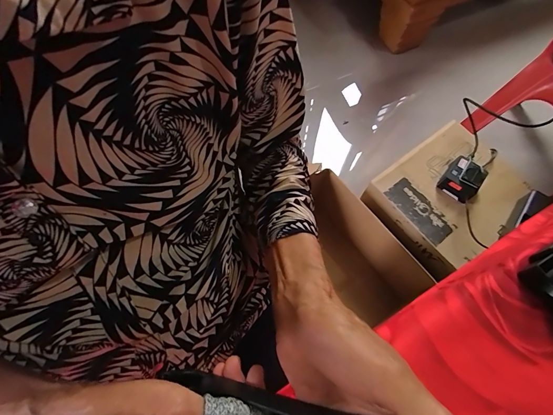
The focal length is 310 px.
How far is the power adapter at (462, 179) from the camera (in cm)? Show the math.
Endpoints: (474, 161), (451, 196)
True size ≈ 9.4 cm
Size in pixels = √((474 - 451)² + (196 - 161)²) = 42 px
Distance = focal length · true size / size in pixels = 310 · 9.4 / 42 = 69.4 cm
